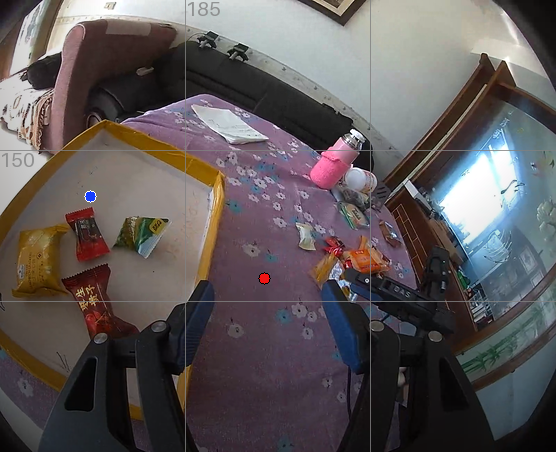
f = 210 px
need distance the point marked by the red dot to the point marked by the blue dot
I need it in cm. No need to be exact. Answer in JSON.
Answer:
{"value_cm": 25}
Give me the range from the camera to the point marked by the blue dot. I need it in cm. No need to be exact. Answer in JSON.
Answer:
{"value_cm": 19}
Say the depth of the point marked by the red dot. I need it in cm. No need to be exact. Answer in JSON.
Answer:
{"value_cm": 28}
